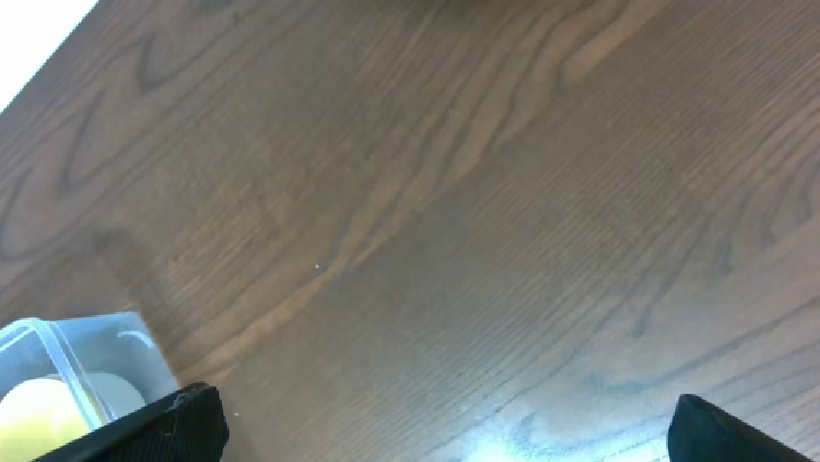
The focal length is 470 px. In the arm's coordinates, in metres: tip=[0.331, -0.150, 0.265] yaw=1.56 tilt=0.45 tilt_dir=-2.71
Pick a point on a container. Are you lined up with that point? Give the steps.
Container: pixel (94, 353)
Spot straight below the gripper: (513, 293)
Error right in the picture ≈ -0.338 m
Error up in the picture ≈ -0.056 m
Picture right, in the arm's axes = (cos(yaw), sin(yaw)) = (cos(1.56), sin(1.56)) = (0.011, 1.000)
Picture up, in the arm's axes = (-sin(yaw), cos(yaw)) = (-1.000, 0.011)
Move = error right × picture right + error up × picture up = -0.338 × (0.011, 1.000) + (-0.056) × (-1.000, 0.011) = (0.052, -0.339) m
New position = tip + move = (0.331, -0.150) + (0.052, -0.339) = (0.383, -0.489) m
Distance to move = √(0.052² + (-0.339)²) = 0.343 m
Lined up (within 0.02 m)? 0.343 ≥ 0.02, so no
